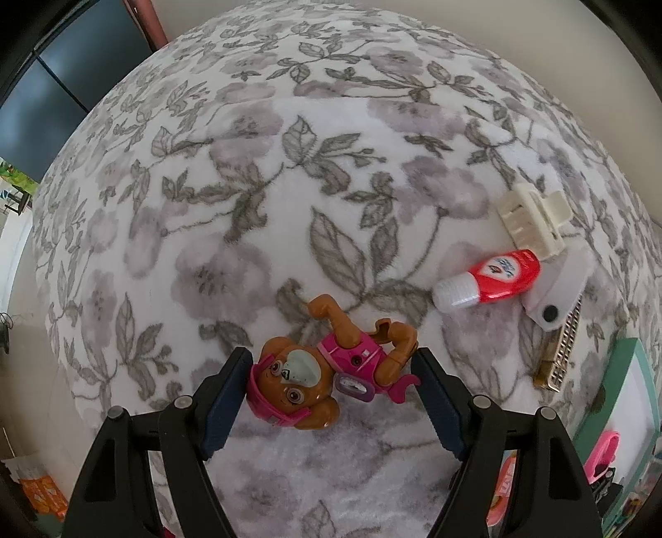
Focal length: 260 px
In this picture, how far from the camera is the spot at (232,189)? The depth is 161 millimetres.
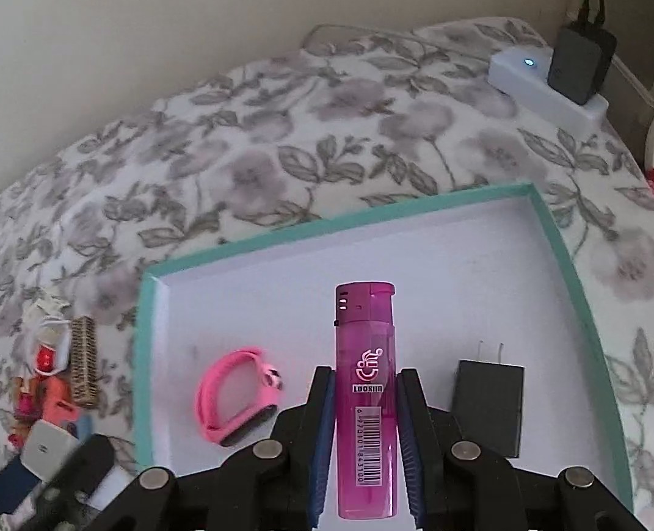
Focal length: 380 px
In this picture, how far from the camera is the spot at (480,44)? The depth is 352 millimetres.
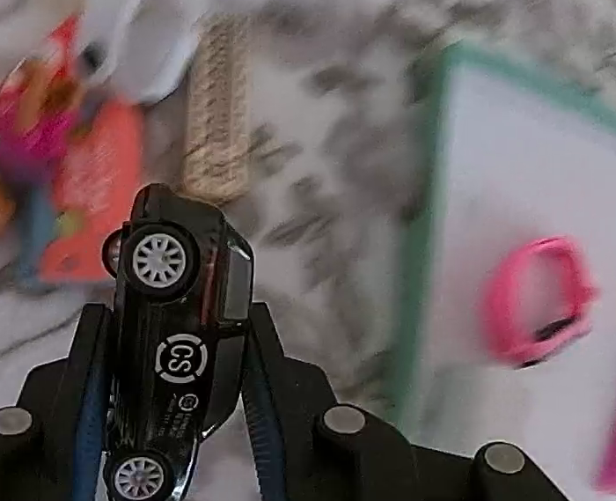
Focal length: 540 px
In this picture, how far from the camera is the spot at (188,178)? The depth is 194 millimetres.
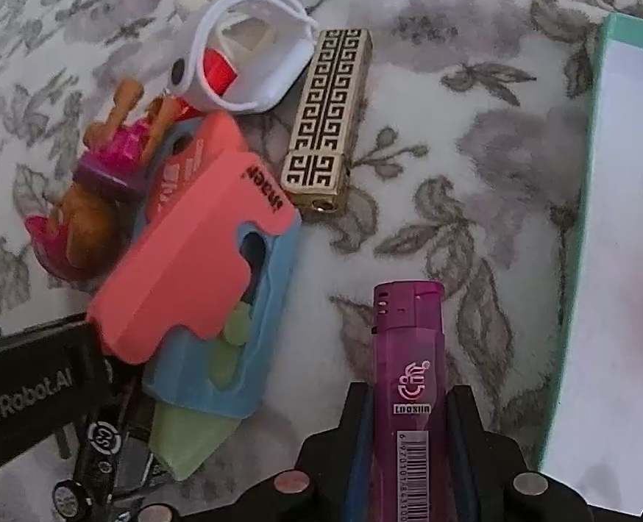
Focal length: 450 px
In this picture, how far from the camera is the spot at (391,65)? The depth is 177 millimetres.
